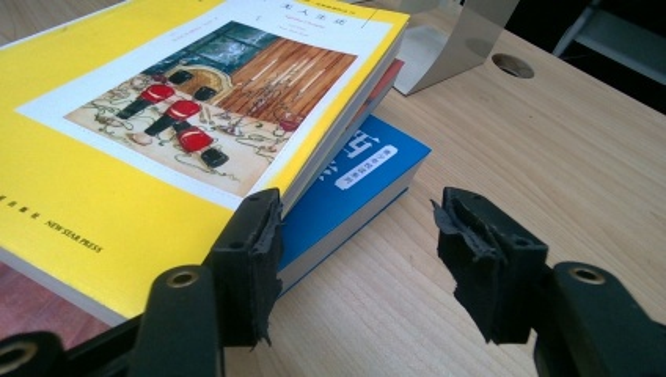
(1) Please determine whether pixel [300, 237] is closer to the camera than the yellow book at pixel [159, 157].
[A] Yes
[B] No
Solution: B
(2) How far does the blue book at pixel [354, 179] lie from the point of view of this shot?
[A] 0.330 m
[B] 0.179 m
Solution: B
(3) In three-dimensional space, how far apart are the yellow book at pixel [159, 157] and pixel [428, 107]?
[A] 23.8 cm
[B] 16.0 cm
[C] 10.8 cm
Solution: A
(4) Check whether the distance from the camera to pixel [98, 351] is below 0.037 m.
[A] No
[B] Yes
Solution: A
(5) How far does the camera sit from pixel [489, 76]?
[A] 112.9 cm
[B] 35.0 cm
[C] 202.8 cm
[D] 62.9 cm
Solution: B
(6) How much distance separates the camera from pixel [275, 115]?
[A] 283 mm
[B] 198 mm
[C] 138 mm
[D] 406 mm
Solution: C
